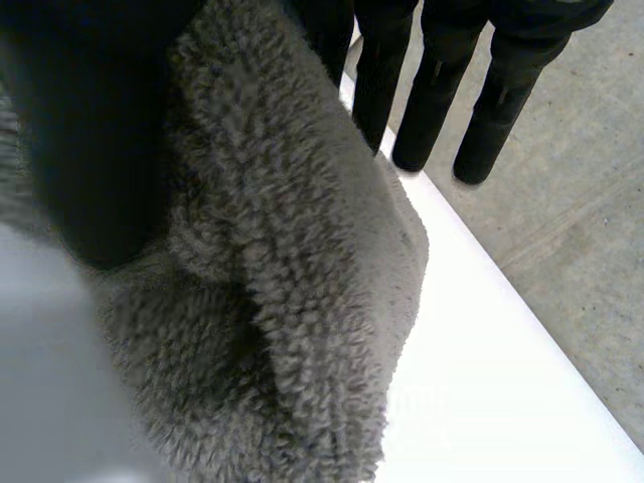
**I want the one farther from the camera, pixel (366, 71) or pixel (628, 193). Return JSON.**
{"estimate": "pixel (628, 193)"}

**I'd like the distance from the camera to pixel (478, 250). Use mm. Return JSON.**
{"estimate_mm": 580}

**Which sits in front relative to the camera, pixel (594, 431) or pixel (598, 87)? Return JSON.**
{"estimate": "pixel (594, 431)"}

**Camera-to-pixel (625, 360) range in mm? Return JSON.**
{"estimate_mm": 498}

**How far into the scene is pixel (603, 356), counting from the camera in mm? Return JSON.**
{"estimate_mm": 512}

